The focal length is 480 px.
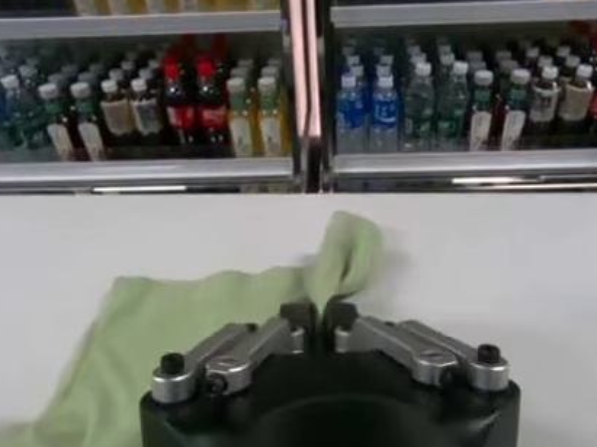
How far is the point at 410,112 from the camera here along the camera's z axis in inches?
42.65

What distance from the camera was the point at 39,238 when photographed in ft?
0.920

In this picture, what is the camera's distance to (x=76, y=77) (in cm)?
122.5

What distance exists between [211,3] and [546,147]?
806 mm

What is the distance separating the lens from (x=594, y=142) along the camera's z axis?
106.7 centimetres

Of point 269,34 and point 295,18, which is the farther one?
point 269,34

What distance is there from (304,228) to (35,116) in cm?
112.2

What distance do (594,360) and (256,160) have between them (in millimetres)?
979

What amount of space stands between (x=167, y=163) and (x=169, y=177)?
0.132 ft

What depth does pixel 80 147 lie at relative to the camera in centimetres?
120.4

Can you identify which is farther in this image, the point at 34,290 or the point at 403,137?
the point at 403,137

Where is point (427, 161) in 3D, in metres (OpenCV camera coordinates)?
(0.291, -0.138, 1.068)

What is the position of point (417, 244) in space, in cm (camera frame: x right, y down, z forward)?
(6.4, 1.1, 25.4)

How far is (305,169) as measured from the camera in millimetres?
1087

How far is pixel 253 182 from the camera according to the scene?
3.662 ft

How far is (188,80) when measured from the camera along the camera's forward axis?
3.688ft

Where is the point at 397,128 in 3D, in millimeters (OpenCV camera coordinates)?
(231, -221, 1115)

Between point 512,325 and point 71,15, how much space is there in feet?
3.628

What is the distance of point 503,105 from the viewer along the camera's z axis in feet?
3.474

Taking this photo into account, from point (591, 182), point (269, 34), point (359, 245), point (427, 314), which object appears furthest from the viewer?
point (269, 34)

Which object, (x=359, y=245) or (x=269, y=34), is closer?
(x=359, y=245)

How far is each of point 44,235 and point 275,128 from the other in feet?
2.884

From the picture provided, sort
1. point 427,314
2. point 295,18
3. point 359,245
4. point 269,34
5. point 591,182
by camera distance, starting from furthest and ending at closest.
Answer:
point 269,34
point 591,182
point 295,18
point 359,245
point 427,314
